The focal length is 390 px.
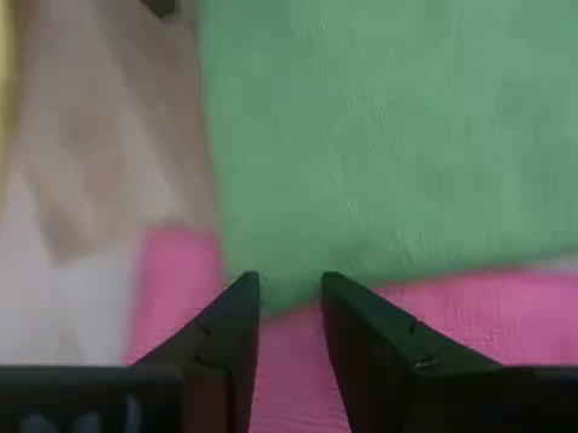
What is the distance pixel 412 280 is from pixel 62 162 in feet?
0.402

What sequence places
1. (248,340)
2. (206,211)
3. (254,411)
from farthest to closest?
(206,211), (254,411), (248,340)

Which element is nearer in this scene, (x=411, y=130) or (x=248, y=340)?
(x=248, y=340)

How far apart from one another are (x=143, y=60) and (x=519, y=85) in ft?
0.436

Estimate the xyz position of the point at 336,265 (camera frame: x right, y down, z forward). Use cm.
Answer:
(1.3, 1.4, 11.5)

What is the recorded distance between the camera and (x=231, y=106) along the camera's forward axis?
0.433ft

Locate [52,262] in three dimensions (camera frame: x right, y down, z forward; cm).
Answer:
(-7.7, 1.5, 12.0)

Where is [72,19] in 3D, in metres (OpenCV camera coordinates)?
(-0.088, -0.080, 0.151)

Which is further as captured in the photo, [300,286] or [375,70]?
[375,70]

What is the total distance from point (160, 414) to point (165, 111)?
0.122 meters

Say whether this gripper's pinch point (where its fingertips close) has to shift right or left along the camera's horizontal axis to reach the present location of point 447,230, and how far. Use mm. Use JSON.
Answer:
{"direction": "right", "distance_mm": 46}

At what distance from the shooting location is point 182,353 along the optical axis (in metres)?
0.060

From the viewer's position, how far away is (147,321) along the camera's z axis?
11.4cm

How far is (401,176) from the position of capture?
12.4 cm

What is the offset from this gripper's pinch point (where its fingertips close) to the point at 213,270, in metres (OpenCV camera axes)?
(-0.023, -0.003, 0.007)

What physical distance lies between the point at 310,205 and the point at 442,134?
0.049 m

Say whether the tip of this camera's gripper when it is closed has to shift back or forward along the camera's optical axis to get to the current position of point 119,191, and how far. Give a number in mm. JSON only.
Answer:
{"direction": "forward", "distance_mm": 19}

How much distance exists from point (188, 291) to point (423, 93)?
0.327ft

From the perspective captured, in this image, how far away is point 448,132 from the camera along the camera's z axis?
130 millimetres

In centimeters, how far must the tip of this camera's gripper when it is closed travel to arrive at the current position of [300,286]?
0.5

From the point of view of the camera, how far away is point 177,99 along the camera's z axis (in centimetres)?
14.0

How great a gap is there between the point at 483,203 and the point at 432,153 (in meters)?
0.021

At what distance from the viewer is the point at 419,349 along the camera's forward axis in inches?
2.57

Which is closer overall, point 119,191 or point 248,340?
point 248,340

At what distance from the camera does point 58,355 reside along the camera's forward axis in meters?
0.111

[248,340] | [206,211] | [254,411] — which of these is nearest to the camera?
[248,340]

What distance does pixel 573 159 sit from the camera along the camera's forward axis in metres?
0.129
